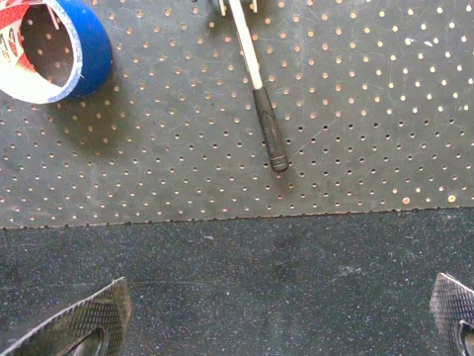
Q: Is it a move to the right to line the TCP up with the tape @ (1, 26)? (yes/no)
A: No
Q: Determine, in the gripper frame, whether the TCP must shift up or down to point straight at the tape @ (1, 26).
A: Move the gripper up.
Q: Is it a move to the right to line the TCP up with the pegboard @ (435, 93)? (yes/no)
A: Yes
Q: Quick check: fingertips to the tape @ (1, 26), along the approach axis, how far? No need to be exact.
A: Around 22 cm forward.
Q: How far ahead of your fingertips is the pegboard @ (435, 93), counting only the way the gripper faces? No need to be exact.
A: Still 24 cm.
